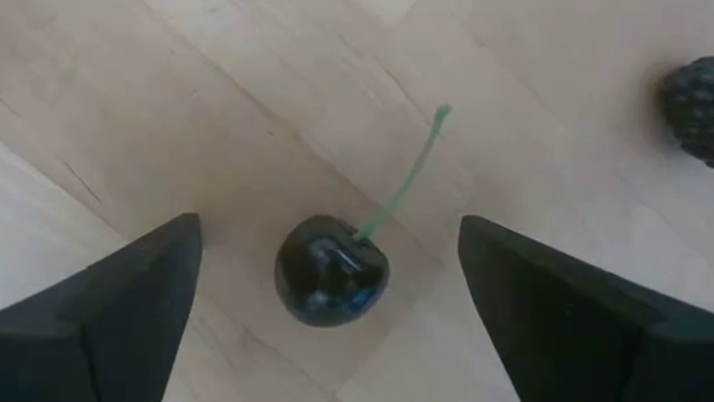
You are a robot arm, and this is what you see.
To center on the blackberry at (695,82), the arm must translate right.
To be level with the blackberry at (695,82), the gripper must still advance 10 mm.
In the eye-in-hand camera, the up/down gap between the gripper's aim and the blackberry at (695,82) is 38 mm up.
